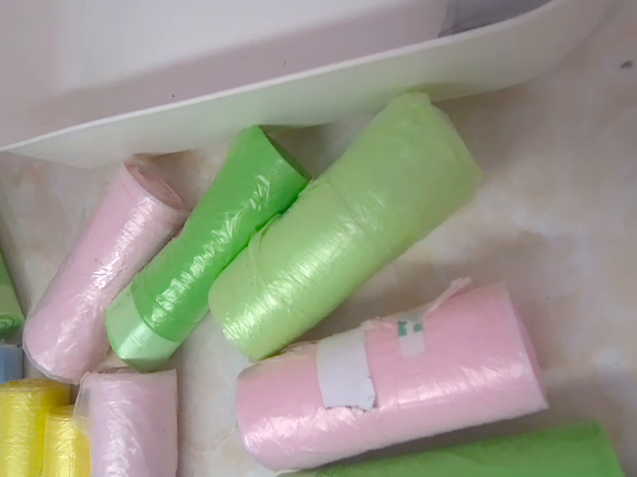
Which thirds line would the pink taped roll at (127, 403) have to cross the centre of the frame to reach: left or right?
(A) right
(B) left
(A) right
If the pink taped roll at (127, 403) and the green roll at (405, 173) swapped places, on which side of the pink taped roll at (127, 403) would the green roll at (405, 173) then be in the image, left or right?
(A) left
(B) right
(A) left
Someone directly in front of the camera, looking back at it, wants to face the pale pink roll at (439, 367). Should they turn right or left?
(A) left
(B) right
(A) left
